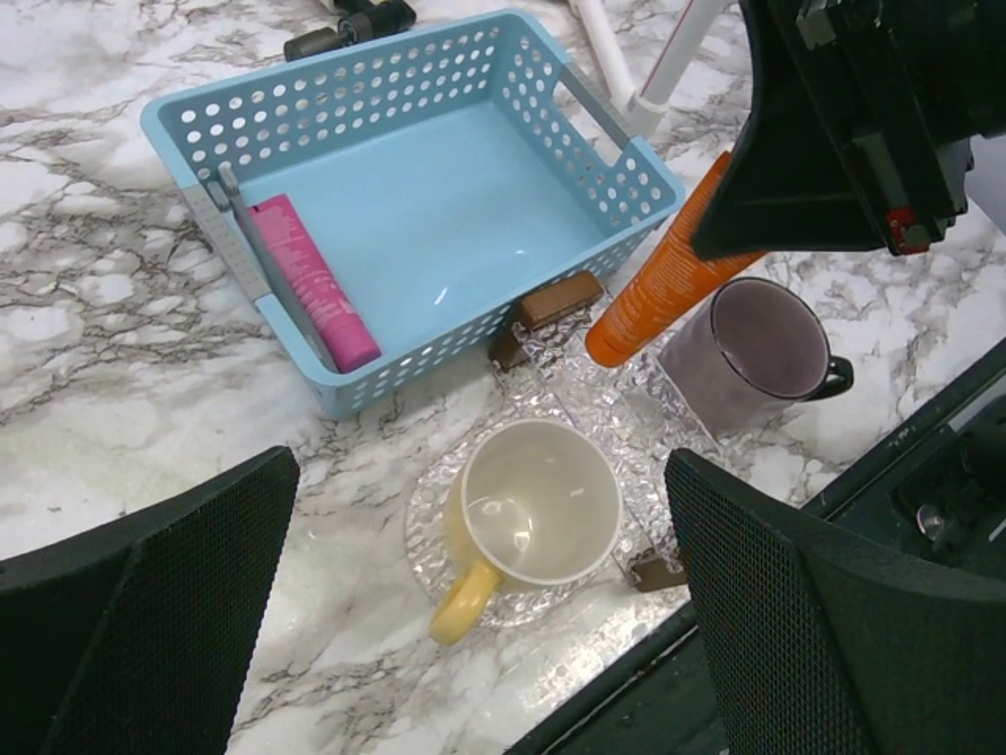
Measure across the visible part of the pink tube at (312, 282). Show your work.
True size ≈ 2.6 cm
Opposite edges: (296, 293), (331, 272)
Apparent size = √((331 − 296)² + (293 − 272)²) = 41 px
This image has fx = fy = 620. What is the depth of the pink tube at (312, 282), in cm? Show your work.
Depth = focal length × true size ÷ apparent size = 620 × 2.6 ÷ 41 = 39.3 cm
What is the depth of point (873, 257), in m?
0.598
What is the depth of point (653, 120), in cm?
53.2
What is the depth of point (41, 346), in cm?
36.0
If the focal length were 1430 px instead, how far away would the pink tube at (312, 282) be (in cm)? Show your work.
Depth = focal length × true size ÷ apparent size = 1430 × 2.6 ÷ 41 = 90.7 cm
